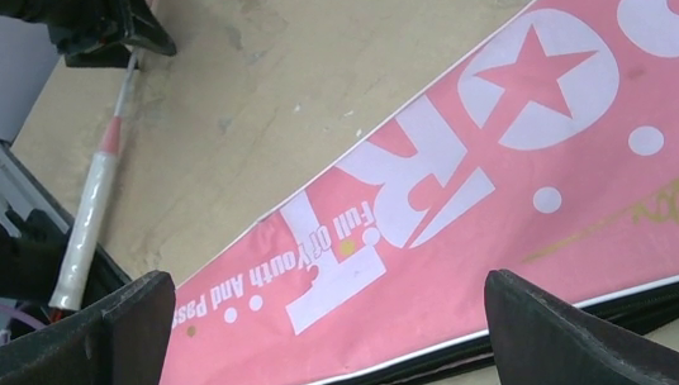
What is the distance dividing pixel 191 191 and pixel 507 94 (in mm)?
311

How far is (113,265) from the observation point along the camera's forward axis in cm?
56.0

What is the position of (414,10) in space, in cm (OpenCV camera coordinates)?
(6.1, -14.8, 45.9)

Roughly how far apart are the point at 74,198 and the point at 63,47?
175 millimetres

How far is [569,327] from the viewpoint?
9.9 cm

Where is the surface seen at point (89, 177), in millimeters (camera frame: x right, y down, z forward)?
(-263, -15, 574)

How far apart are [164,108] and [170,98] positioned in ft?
0.042

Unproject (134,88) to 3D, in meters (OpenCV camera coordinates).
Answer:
(-0.231, -0.117, 0.623)

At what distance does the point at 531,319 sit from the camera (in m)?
0.114

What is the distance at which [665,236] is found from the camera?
285mm

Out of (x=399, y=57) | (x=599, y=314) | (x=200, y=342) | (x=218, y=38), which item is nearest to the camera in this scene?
(x=599, y=314)

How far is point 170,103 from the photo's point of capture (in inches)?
23.00

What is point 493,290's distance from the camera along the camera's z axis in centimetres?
14.1

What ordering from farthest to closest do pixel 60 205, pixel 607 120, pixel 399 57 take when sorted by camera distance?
1. pixel 60 205
2. pixel 399 57
3. pixel 607 120

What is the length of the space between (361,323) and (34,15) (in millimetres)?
390

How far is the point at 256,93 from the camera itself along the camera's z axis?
524 mm

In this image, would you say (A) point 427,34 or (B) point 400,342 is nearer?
(B) point 400,342

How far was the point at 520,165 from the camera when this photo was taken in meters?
0.339

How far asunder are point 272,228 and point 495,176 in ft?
0.587

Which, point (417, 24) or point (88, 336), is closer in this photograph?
point (88, 336)

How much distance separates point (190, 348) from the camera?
1.391ft

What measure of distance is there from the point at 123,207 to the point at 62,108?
7.96 inches

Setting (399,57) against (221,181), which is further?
(221,181)
